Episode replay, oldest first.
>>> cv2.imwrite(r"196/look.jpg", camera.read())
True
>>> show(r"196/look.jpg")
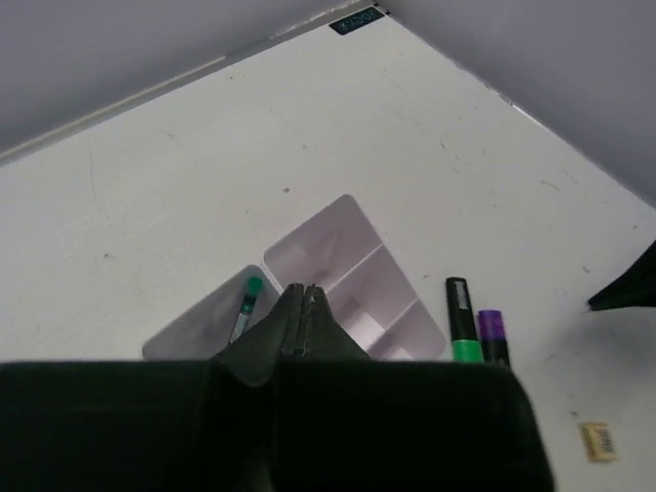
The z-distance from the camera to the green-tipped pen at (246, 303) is 29 cm.
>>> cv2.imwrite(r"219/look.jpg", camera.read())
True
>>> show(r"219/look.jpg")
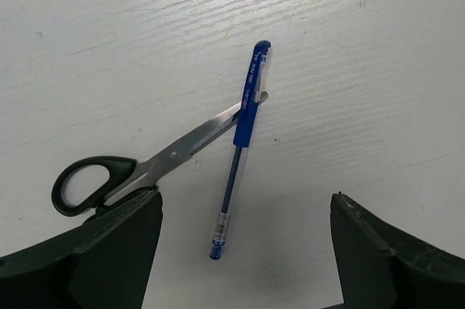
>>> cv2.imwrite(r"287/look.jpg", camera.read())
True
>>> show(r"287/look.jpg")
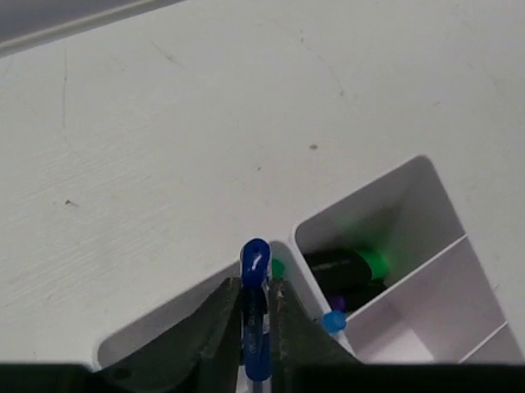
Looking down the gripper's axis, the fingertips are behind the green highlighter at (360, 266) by 9 cm.
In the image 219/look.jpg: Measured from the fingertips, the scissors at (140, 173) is 12 cm away.
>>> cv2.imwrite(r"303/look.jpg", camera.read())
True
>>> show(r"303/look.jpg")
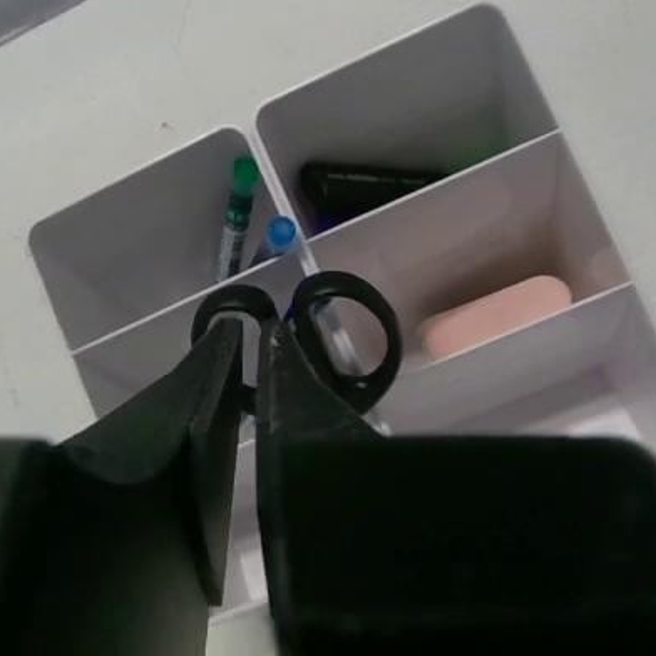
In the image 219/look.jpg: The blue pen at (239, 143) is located 8 cm from the end effector's fingertips.
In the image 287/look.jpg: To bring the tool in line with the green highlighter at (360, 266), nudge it right.
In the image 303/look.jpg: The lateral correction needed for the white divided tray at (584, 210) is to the right.
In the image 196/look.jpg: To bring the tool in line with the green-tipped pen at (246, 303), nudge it left.
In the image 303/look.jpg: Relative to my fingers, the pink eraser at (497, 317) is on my right.
